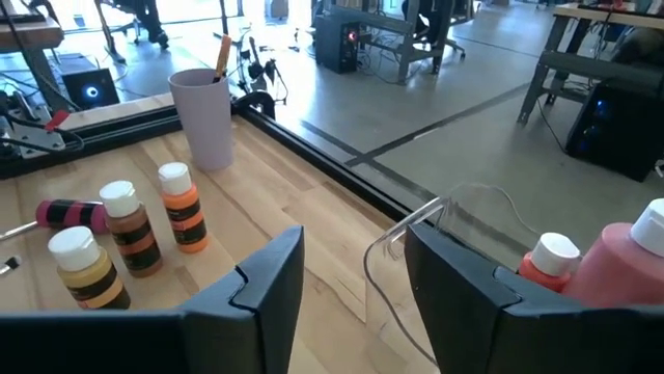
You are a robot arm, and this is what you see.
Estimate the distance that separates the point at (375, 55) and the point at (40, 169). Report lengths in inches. 138.7 inches
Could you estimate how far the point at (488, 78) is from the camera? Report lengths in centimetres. 352.5 centimetres
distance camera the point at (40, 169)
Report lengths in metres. 0.486 metres
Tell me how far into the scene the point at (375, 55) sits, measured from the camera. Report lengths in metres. 3.612 metres
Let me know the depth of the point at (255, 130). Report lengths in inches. 24.1 inches
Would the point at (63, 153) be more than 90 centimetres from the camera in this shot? no
